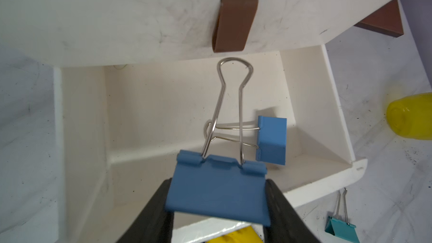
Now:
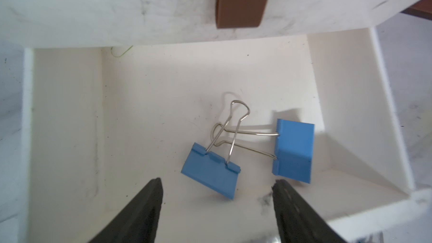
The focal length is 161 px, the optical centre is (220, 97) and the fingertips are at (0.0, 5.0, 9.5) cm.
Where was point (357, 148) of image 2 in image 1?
[318, 135]
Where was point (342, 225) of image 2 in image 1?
[307, 189]
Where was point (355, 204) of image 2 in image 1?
[317, 175]
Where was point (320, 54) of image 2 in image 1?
[289, 63]
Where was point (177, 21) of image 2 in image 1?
[183, 46]
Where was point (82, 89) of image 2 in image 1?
[94, 98]
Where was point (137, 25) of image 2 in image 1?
[153, 50]
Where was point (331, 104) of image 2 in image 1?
[299, 102]
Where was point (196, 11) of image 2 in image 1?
[198, 40]
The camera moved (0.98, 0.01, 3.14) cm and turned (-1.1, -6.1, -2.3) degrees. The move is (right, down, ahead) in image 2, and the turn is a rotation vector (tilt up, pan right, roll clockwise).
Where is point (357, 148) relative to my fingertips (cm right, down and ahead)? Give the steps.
Same point in image 1: (318, 135)
Lens distortion: small
Without the rotation = (318, 135) rotated by (1.1, 6.1, 2.3) degrees = (341, 139)
Parallax in x = 341 - 357 = -16 px
Pixels from centre = 341 - 220 = 121 px
Depth = (focal length * move right - pixels from centre * move ahead) / parallax = (161 * 0.98 - 121 * 3.14) / (-16) = (157.78 - 379.94) / (-16) = -222.16 / (-16) = 13.9 cm
Right of the camera: about 11.8 cm
Down from the camera: about 4.1 cm
Offset = (right, down, depth) - fingertips = (11.8, 4.1, 13.9) - (0.0, 5.0, 9.5) = (11.8, -0.9, 4.4) cm
Would the fingertips close on that exact spot? no
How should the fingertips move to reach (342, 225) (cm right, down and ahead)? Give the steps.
Same point in image 1: (307, 189)
Lens distortion: small
Without the rotation = (307, 189) rotated by (1.1, 6.1, 2.3) degrees = (325, 195)
Parallax in y = 195 - 225 = -30 px
Pixels from centre = 195 - 97 = 98 px
Depth = (focal length * move down - pixels from centre * move ahead) / parallax = (161 * 0.01 - 98 * 3.14) / (-30) = (1.61 - 307.72) / (-30) = -306.11 / (-30) = 10.2 cm
Right of the camera: about 7.8 cm
Down from the camera: about 7.6 cm
Offset = (right, down, depth) - fingertips = (7.8, 7.6, 10.2) - (0.0, 5.0, 9.5) = (7.8, 2.6, 0.7) cm
Would the fingertips close on that exact spot? no
